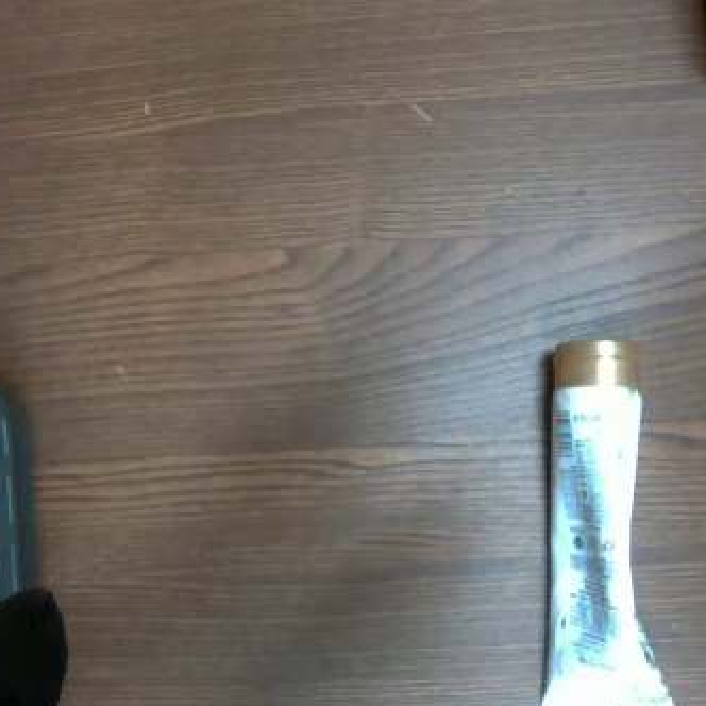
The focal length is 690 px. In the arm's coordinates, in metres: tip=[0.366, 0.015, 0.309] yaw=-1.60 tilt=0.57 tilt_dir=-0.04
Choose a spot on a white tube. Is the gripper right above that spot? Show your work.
White tube: at (602, 677)
Spot straight below the gripper: (413, 502)
Gap right in the image ~ 0.101 m
Gap up in the image ~ -0.088 m
Image right, in the arm's axes = (cos(yaw), sin(yaw)) = (cos(-1.60), sin(-1.60)) = (-0.029, -1.000)
Image up, in the arm's axes = (-sin(yaw), cos(yaw)) = (1.000, -0.029)
Move = gap right * image right + gap up * image up = 0.101 * (-0.029, -1.000) + (-0.088) * (1.000, -0.029) = (-0.091, -0.098) m
Target = tip + move = (0.366, 0.015) + (-0.091, -0.098) = (0.275, -0.083) m
Distance to move = sqrt((-0.091)**2 + (-0.098)**2) = 0.134 m
Lined up (within 0.02 m)? 0.134 >= 0.02, so no
